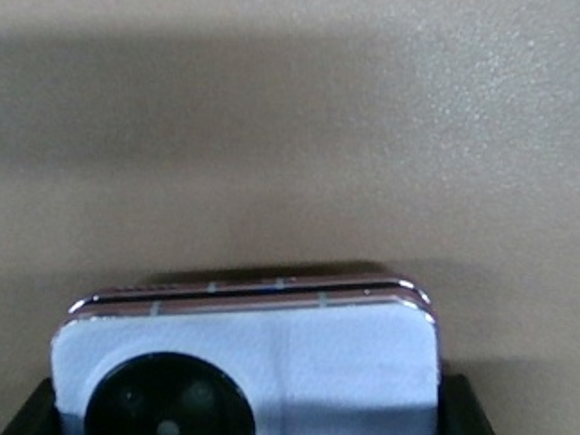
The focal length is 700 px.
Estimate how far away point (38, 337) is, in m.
0.153
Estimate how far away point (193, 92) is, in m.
0.151
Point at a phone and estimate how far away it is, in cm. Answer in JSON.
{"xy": [245, 419], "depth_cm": 12.8}
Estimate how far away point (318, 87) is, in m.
0.151
